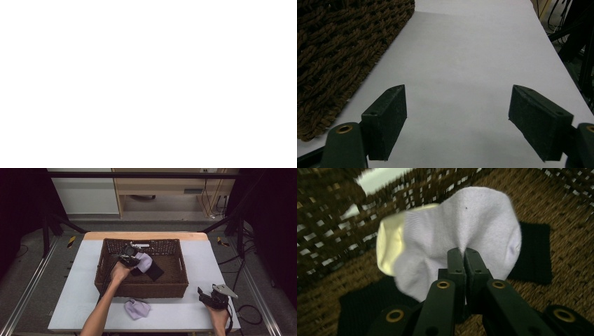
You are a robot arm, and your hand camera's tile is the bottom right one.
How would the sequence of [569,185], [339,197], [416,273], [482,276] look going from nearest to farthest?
[482,276] < [339,197] < [416,273] < [569,185]

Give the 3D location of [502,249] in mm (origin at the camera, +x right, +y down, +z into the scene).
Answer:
(48, -3, 127)

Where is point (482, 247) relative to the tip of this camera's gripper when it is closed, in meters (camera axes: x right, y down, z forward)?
(0.020, -0.011, 0.010)

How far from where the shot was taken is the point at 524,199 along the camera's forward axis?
208mm

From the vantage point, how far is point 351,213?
142 millimetres

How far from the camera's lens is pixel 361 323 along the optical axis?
152 mm

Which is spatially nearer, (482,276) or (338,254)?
(482,276)

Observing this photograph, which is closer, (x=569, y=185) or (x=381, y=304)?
(x=381, y=304)

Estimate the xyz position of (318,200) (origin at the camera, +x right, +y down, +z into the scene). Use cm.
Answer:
(-10.0, -4.1, 11.9)

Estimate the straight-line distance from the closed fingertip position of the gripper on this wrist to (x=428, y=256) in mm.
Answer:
48

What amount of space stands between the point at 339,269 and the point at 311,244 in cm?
4.8

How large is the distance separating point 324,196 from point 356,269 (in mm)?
88

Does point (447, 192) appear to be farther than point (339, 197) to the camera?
Yes

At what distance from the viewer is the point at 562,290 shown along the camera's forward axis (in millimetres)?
166

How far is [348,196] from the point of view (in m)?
0.130

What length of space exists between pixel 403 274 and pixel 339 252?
0.081m

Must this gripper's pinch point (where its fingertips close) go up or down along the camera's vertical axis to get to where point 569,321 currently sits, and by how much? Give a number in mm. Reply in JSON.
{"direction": "down", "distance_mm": 17}

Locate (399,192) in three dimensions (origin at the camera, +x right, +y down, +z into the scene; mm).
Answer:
(-48, -62, 158)

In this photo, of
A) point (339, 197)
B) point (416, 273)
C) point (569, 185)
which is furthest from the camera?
point (569, 185)

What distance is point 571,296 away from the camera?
0.164m

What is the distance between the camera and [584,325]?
0.166 ft

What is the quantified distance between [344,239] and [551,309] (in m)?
0.181

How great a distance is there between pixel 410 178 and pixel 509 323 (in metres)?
0.156

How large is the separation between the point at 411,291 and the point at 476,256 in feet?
0.300

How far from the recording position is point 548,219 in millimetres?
197

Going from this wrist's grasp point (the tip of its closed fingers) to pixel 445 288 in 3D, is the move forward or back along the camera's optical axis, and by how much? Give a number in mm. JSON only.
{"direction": "back", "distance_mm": 44}

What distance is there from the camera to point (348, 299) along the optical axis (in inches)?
6.15
